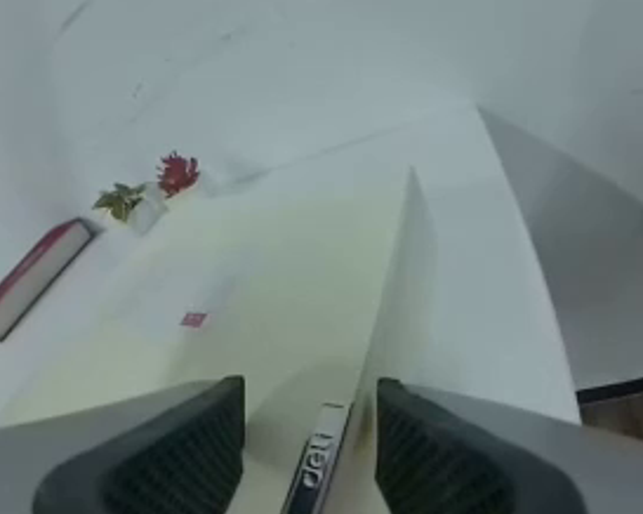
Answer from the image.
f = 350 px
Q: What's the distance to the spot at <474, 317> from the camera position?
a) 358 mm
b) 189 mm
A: b
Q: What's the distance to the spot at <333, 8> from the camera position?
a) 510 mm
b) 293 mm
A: b
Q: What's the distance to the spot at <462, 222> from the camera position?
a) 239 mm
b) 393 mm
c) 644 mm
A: a
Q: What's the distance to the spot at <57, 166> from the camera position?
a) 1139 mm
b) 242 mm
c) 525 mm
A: c
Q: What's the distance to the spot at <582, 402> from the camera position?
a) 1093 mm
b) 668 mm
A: b
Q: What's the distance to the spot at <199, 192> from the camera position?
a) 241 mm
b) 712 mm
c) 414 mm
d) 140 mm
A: c
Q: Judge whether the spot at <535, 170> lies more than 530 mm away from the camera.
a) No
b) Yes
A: a
